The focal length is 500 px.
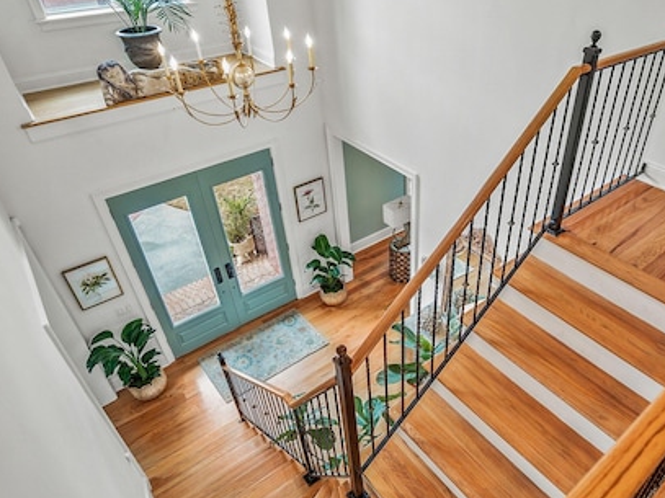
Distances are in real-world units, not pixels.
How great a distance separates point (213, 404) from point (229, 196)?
2.34 meters

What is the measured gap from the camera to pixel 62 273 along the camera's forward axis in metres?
5.23

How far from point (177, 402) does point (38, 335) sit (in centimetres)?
268

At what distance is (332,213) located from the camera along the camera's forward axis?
6826 mm

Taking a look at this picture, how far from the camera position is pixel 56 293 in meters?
5.13

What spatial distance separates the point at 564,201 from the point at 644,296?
694 millimetres

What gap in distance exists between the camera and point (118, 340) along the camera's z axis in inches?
226

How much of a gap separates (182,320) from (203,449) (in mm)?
1747

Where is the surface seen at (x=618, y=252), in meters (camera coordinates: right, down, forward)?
(1.66, 0.02, 2.67)

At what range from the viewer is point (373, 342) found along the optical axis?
249 cm

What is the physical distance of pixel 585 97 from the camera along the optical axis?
2.36 meters

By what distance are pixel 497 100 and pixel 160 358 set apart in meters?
4.73

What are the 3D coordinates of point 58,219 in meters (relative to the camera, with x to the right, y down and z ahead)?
(-2.50, -0.26, 5.06)

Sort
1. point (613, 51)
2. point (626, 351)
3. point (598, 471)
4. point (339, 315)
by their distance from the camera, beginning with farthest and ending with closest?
1. point (339, 315)
2. point (613, 51)
3. point (626, 351)
4. point (598, 471)

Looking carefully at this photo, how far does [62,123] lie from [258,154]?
189 centimetres

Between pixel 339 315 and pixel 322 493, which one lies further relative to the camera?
pixel 339 315

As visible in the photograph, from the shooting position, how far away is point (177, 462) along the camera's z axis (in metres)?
4.89

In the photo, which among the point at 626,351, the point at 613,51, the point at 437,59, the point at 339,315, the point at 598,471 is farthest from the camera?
the point at 339,315

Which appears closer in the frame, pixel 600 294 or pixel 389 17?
pixel 600 294

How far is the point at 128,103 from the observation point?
4.96 metres

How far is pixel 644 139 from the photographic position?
3236 millimetres

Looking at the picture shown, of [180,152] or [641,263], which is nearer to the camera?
[641,263]

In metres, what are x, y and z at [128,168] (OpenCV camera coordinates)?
(-1.94, -0.77, 5.22)
